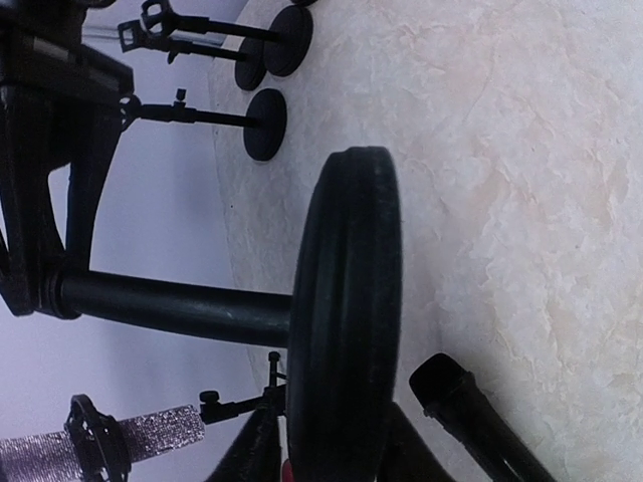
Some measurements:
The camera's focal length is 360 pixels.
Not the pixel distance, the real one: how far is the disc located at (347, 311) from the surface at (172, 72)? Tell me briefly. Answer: About 82.4 cm.
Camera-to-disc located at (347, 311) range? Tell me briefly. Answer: About 6.2 cm from the camera.
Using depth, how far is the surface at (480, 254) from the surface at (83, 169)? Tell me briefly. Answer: Looks like 26.4 cm.
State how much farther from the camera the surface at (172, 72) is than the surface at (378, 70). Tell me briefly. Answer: by 36.3 cm
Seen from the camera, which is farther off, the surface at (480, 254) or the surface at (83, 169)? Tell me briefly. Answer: The more distant is the surface at (480, 254).
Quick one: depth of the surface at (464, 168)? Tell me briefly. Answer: Depth: 26.7 cm.
